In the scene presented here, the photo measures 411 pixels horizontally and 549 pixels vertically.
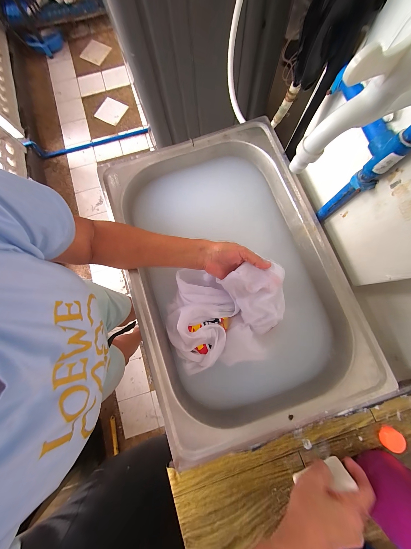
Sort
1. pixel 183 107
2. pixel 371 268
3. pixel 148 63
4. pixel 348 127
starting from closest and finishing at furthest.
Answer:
pixel 348 127, pixel 371 268, pixel 148 63, pixel 183 107

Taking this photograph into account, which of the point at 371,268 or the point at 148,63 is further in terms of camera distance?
the point at 148,63

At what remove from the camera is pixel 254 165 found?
0.425m

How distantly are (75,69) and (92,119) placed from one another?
1.820 ft

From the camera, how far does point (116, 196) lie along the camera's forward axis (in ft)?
1.312

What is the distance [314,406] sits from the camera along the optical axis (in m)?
0.318

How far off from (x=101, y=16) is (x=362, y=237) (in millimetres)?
2395

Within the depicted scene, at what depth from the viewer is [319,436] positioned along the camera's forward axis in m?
0.311

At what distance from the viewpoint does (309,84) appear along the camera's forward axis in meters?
0.295

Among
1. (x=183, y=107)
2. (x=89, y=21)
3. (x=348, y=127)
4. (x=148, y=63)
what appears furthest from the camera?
(x=89, y=21)

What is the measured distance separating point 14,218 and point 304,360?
548 mm

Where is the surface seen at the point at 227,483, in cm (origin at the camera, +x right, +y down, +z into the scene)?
(3.7, 34.2, 30.2)

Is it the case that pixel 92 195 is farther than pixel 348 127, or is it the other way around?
pixel 92 195

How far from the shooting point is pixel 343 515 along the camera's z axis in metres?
0.223

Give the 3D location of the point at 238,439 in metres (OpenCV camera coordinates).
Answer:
(0.055, 0.280, 0.314)

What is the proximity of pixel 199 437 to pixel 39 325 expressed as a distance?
308 millimetres

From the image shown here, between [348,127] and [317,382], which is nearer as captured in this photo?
[348,127]

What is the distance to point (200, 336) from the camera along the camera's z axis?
1.173ft

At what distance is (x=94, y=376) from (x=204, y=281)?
254 mm

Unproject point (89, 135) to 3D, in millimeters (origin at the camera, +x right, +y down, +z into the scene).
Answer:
(-853, -1026, 1364)

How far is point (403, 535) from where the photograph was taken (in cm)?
21.6

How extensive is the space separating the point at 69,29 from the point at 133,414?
116.19 inches

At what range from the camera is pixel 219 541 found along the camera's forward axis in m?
0.288
